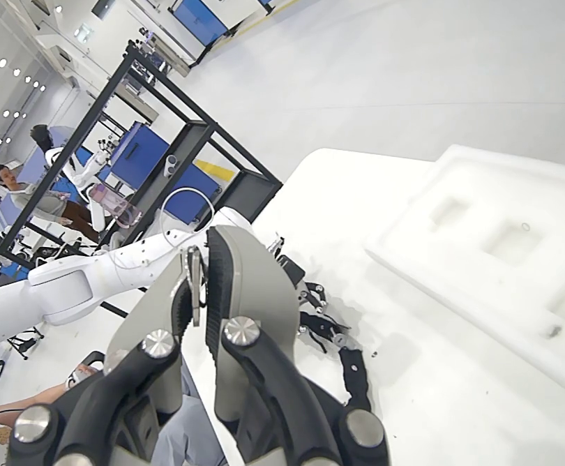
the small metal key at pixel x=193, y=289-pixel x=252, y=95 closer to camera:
The small metal key at pixel x=193, y=289
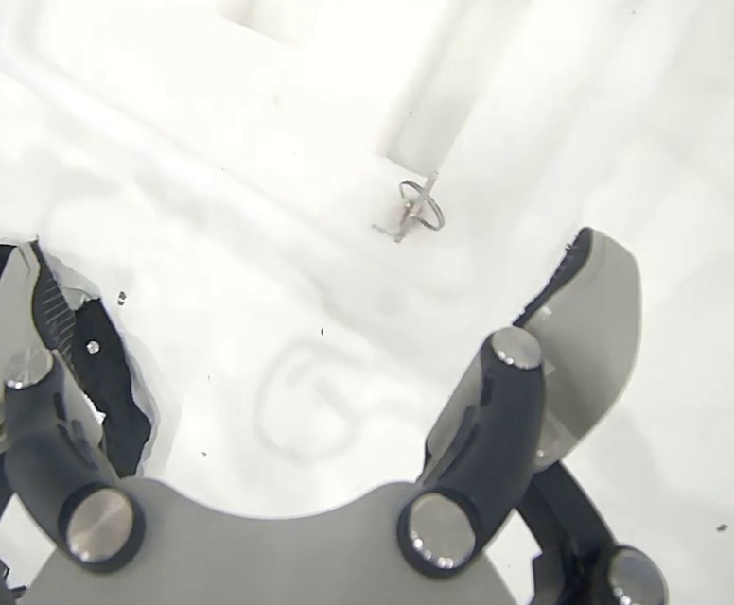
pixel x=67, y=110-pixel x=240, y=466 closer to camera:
Pixel x=67, y=110
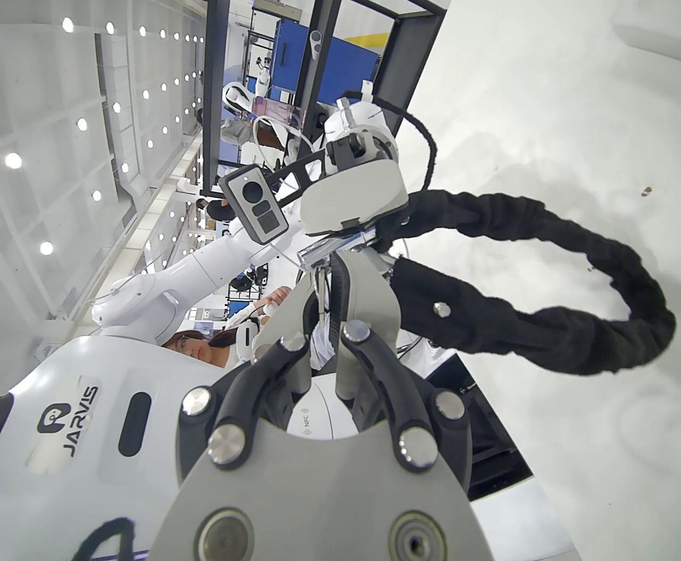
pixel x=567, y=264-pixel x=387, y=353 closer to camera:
Pixel x=387, y=353
